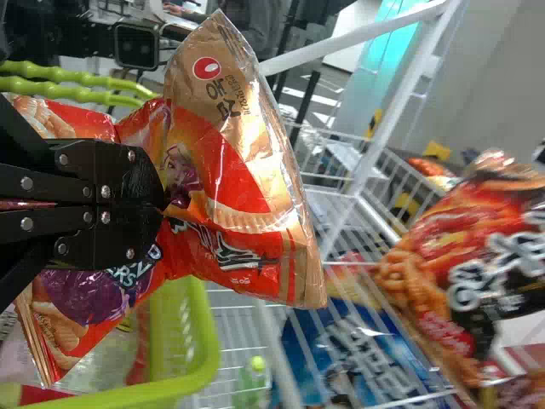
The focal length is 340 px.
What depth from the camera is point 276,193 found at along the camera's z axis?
5.89 inches

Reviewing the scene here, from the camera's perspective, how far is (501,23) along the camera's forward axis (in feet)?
5.485

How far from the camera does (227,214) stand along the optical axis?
0.144 metres

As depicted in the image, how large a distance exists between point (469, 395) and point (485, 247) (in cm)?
12.3

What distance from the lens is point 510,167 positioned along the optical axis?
32.2 centimetres

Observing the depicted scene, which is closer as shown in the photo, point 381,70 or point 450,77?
point 450,77

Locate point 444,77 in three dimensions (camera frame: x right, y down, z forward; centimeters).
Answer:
(91.6, -68.7, 181.9)

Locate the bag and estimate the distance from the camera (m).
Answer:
(247, 205), 0.146 m

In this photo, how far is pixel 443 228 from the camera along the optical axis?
325 mm

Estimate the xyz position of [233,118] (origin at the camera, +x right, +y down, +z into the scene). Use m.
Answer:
(-0.020, -0.039, 0.156)

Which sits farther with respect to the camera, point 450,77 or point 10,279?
point 450,77

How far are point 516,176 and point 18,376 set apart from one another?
0.509m

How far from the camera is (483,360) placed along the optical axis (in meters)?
0.264

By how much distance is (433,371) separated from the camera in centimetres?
30.4

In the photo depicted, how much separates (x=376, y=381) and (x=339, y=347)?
0.164 ft

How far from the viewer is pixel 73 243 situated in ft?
0.385

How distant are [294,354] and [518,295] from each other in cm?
24.6

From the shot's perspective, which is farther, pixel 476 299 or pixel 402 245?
pixel 402 245
